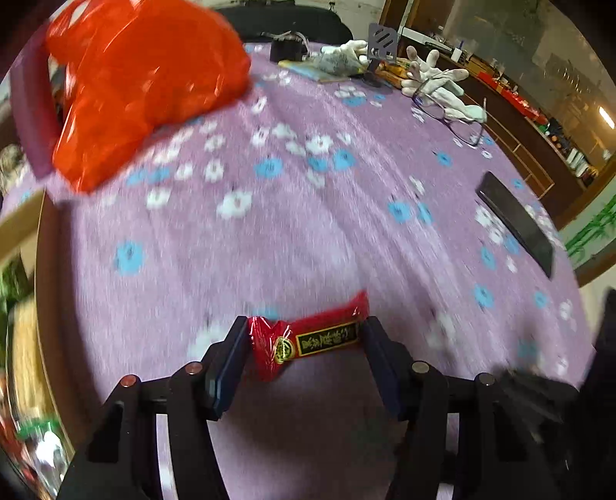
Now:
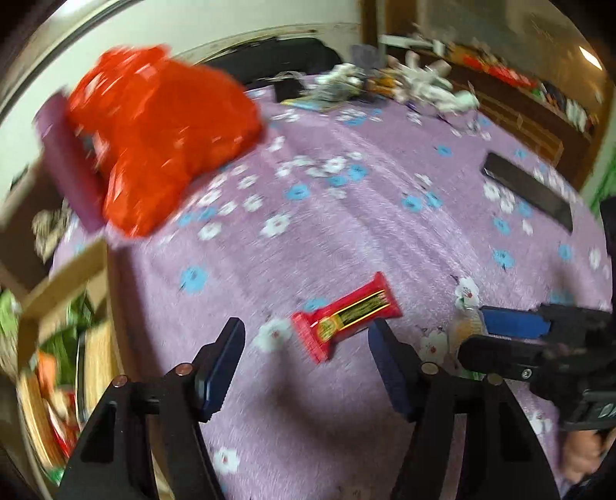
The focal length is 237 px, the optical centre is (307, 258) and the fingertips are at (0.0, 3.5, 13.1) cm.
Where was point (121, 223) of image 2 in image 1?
[66, 173]
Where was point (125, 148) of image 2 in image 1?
[84, 85]
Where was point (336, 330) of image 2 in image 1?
[295, 354]
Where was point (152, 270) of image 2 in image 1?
[88, 237]
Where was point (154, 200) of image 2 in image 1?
[106, 150]
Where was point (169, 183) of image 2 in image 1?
[127, 132]
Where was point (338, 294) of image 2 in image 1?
[296, 311]
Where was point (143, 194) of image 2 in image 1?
[94, 141]
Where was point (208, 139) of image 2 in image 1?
[182, 86]
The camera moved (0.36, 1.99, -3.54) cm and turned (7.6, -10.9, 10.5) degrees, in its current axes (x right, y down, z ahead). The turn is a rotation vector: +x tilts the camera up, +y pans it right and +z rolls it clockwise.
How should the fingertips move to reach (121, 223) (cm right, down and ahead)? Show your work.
Match in image 1: (66, 173)
Lens distortion: too large to triangulate
Depth by eye ≈ 19.9 cm
Right of the camera ≈ -20.5 cm
Down from the camera ≈ -3.9 cm
From the fingertips = (right, down, depth) - fingertips = (-20.5, -3.9, 19.9) - (0.0, 3.5, 13.1) = (-20.5, -7.4, 6.8) cm
If I closed now, would that point be between the fingertips? no
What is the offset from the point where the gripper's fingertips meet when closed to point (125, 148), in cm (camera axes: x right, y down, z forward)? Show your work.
Match in image 1: (84, 85)
Lens distortion: too large to triangulate
Depth by eye ≈ 17.3 cm
Right of the camera ≈ -19.1 cm
Down from the camera ≈ -11.6 cm
From the fingertips = (right, down, depth) - fingertips = (-19.1, -11.6, 17.3) - (0.0, 3.5, 13.1) = (-19.1, -15.1, 4.2) cm
If I closed now, would that point be between the fingertips? no
